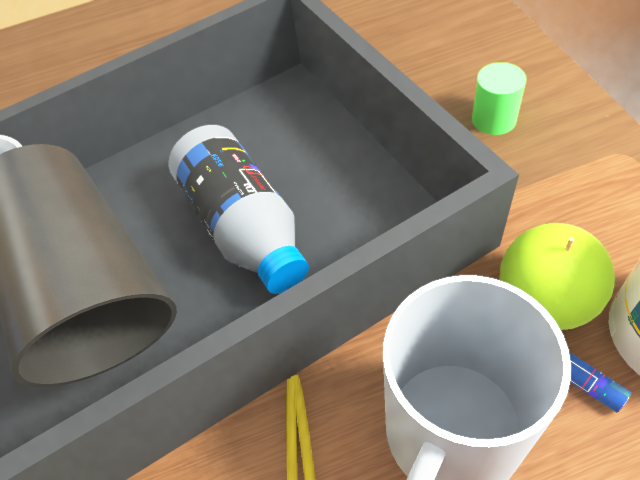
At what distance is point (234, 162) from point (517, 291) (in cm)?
21.0

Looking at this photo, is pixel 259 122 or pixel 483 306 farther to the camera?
pixel 259 122

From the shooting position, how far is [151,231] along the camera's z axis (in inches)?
17.13

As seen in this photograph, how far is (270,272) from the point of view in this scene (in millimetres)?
358

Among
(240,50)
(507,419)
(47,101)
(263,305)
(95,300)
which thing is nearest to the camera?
(95,300)

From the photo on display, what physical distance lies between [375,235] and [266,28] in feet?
0.66

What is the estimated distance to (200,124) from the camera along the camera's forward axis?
494mm

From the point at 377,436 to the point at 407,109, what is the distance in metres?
0.21

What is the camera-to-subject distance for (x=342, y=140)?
1.531ft

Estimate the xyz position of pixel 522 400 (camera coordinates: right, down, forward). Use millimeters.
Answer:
(109, 86, 315)

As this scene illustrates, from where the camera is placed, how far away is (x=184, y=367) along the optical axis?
292 millimetres

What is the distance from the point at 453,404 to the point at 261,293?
143mm

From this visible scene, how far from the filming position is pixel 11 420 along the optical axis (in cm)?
36.3

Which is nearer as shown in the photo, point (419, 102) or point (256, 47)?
point (419, 102)

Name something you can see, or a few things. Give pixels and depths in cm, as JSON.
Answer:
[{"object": "cup", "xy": [70, 274], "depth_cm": 27.3}, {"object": "bottle", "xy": [238, 206], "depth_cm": 37.0}]

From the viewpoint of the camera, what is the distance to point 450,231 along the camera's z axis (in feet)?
1.12

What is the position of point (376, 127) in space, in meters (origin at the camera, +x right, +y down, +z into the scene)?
(0.044, -0.087, 0.451)

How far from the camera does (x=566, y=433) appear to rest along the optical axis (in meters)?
0.33
